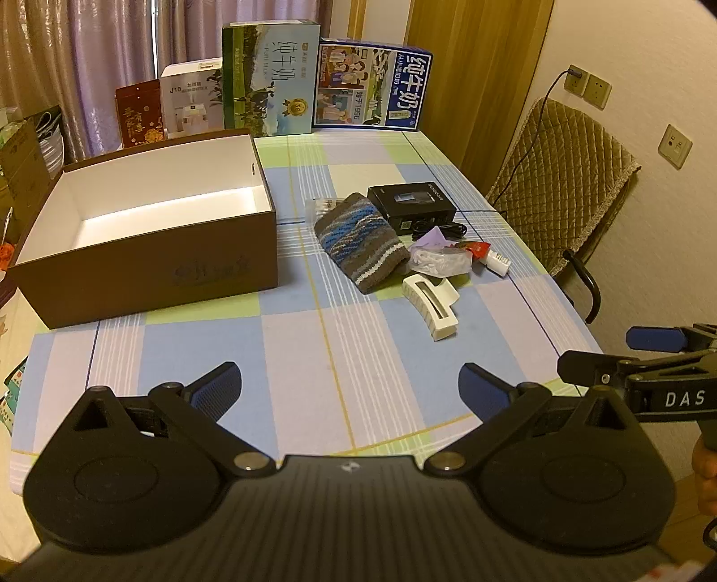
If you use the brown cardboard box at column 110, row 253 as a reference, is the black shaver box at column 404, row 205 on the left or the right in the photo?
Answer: Right
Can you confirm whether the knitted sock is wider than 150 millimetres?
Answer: Nope
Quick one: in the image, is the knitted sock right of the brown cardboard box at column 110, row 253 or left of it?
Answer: Right
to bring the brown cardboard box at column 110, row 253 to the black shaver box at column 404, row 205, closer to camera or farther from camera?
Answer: Farther
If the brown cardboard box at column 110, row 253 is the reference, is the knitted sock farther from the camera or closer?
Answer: Farther
